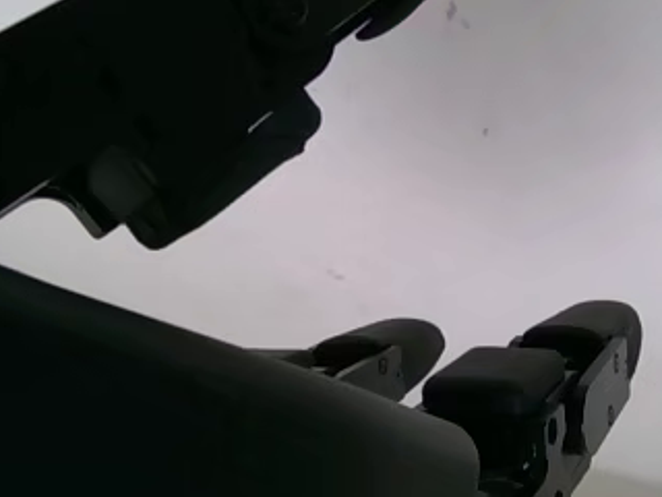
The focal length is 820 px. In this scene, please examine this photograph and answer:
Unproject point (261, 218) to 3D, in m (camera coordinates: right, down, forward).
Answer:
(-0.035, -0.016, 0.423)

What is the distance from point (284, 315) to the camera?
0.521m

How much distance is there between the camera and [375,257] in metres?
0.439

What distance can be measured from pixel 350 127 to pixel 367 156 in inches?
0.80

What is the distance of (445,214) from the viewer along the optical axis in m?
0.392

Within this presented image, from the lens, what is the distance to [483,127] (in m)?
0.333

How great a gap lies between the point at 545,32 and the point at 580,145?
0.065 m

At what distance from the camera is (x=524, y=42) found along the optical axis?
0.944 ft

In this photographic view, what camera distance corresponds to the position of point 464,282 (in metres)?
0.446

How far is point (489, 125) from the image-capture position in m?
0.331

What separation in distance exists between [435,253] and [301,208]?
75 mm

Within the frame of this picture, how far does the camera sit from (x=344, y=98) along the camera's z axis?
333mm

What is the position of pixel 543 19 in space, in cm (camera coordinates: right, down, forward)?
(7.4, -8.0, 27.7)

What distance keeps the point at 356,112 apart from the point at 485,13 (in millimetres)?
78

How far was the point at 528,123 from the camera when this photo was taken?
32.4cm

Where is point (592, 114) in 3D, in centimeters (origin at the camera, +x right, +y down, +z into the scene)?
(10.3, -5.3, 31.2)
